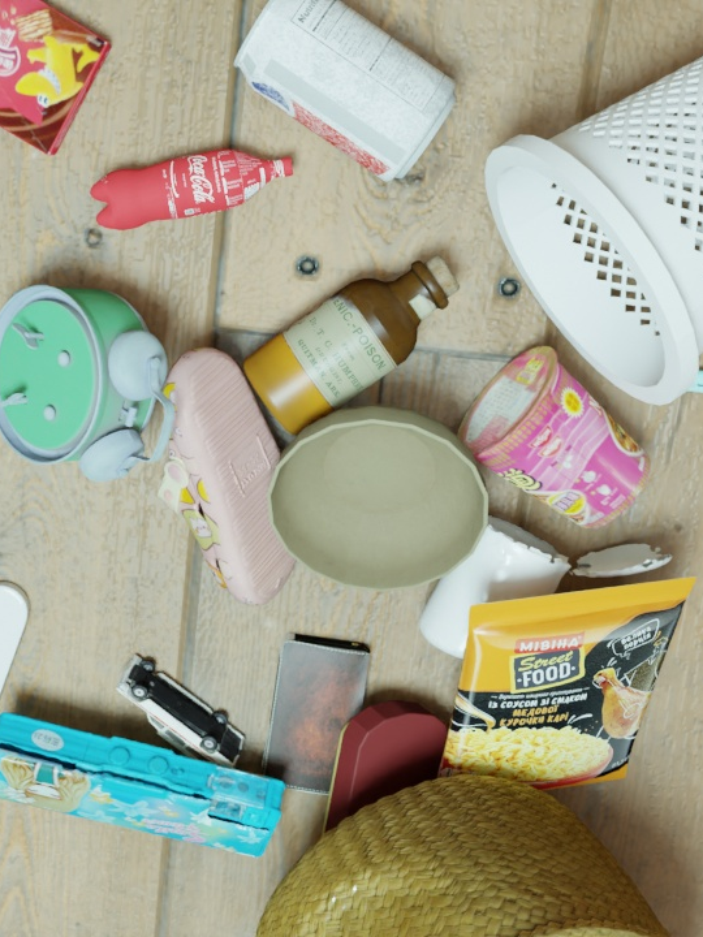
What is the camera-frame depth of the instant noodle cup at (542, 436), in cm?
84.4
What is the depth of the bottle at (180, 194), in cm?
83.8
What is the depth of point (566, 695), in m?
0.847
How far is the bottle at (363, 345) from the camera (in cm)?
84.3
